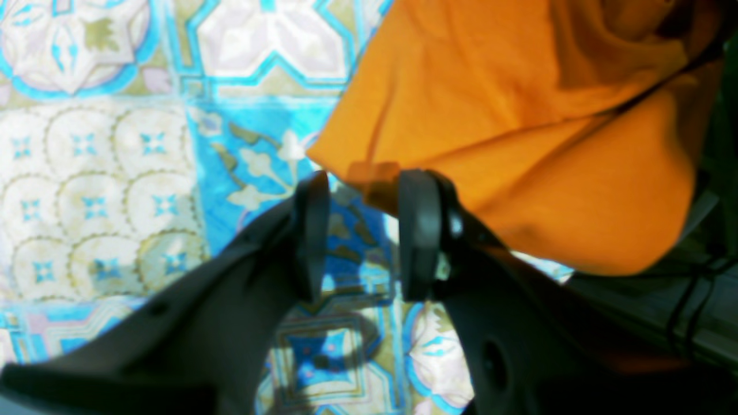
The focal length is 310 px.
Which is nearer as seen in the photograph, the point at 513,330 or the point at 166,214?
the point at 513,330

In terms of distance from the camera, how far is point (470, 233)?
0.087m

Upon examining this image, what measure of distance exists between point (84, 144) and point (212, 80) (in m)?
0.062

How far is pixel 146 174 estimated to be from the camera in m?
0.143

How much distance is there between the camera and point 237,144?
5.87 inches

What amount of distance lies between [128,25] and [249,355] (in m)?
0.152

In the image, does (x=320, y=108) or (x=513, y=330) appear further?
(x=320, y=108)

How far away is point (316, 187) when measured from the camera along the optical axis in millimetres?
100

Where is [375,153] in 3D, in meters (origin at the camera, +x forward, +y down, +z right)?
(0.154, -0.028, 0.000)

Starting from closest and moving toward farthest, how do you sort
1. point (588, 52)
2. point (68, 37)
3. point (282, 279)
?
1. point (282, 279)
2. point (68, 37)
3. point (588, 52)

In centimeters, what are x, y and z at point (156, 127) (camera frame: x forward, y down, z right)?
(14.2, -3.8, -9.9)

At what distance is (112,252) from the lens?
0.474 ft

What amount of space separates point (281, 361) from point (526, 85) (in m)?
0.190

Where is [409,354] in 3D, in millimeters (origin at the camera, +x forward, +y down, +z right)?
(173, 80, 19)

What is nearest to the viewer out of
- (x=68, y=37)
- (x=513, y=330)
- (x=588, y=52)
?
(x=513, y=330)

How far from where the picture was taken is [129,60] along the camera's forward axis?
137 millimetres

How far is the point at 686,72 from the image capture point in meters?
0.165

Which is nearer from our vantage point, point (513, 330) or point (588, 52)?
point (513, 330)

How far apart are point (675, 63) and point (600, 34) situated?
0.045 metres

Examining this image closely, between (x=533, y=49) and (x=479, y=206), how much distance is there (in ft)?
0.278

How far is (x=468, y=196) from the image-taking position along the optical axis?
15.8cm

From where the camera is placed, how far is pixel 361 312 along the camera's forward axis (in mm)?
167

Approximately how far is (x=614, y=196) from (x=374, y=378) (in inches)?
6.34
